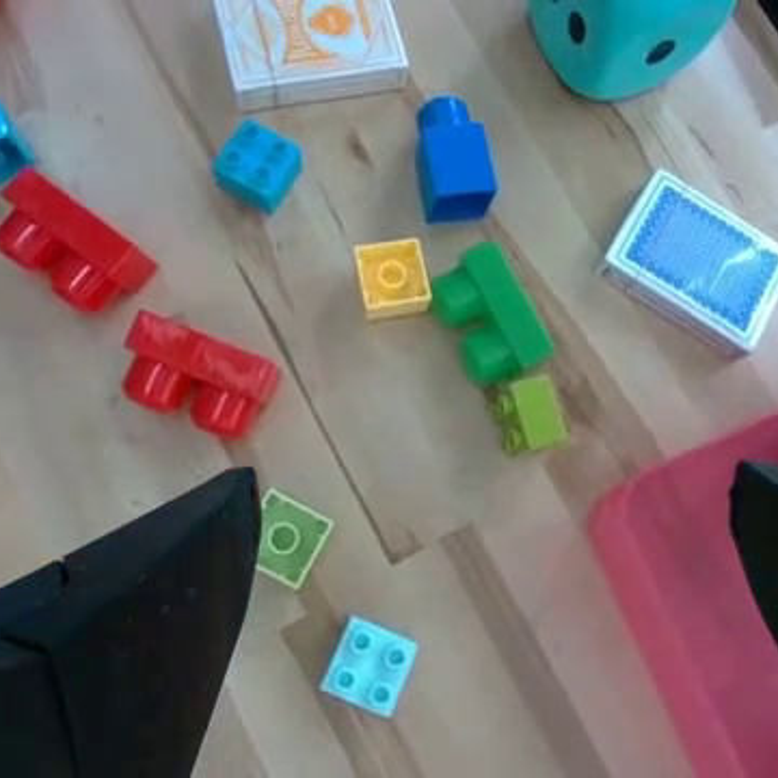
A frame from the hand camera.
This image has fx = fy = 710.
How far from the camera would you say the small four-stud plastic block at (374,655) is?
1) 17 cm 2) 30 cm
2

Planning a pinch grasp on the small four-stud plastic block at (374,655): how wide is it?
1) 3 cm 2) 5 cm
1

